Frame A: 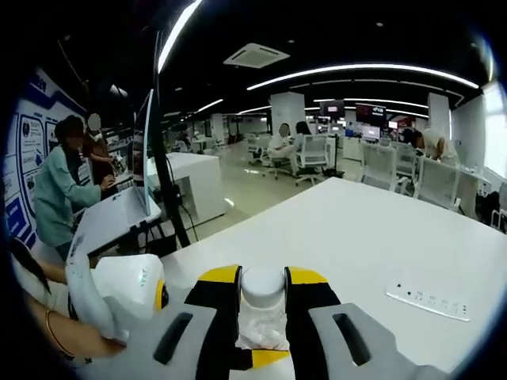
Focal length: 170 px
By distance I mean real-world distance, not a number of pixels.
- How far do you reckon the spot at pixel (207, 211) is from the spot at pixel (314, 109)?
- roughly 5.11 metres
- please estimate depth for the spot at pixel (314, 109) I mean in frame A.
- roughly 5.10 metres
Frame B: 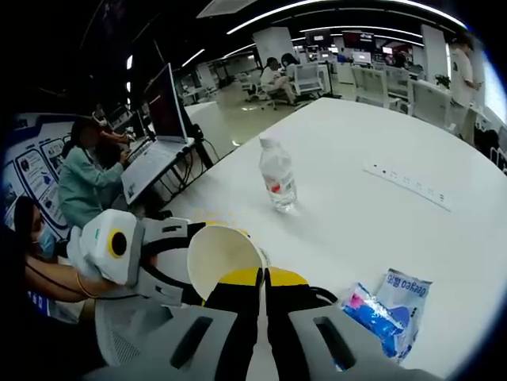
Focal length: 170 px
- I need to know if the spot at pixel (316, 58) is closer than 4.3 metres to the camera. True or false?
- true
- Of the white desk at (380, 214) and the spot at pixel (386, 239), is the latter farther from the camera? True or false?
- false
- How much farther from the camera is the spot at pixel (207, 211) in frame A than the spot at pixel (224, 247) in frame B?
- 1.80 metres
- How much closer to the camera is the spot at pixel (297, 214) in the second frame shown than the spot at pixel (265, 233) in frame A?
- 0.11 metres
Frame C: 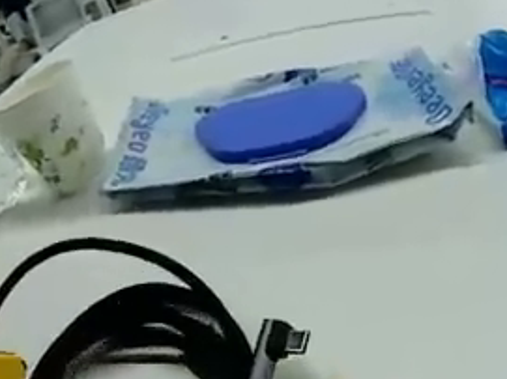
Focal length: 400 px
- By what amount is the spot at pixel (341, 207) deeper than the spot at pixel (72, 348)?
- roughly 0.04 metres
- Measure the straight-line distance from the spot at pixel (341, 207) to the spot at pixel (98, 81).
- roughly 0.40 metres
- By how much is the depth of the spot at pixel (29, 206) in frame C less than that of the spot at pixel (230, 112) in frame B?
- 3.54 metres
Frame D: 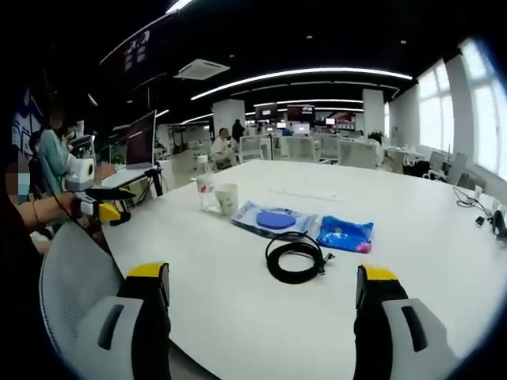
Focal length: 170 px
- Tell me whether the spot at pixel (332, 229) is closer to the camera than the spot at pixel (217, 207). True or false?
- true
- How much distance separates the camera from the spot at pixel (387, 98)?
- roughly 4.09 metres
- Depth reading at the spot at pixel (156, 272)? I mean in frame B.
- roughly 0.15 metres
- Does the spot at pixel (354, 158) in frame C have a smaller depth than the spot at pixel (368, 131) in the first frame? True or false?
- true
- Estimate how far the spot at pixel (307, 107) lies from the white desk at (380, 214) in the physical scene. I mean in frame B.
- roughly 0.74 metres
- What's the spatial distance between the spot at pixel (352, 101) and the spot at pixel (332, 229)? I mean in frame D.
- roughly 6.54 metres
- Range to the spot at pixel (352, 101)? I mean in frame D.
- roughly 4.85 metres
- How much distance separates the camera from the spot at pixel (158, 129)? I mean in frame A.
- roughly 0.36 metres
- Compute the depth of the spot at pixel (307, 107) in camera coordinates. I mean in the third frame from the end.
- roughly 0.81 metres
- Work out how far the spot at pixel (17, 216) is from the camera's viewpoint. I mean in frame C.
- roughly 0.27 metres
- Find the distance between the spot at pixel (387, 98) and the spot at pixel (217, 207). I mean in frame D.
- roughly 6.95 metres
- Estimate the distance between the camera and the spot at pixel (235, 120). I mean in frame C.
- roughly 0.25 metres
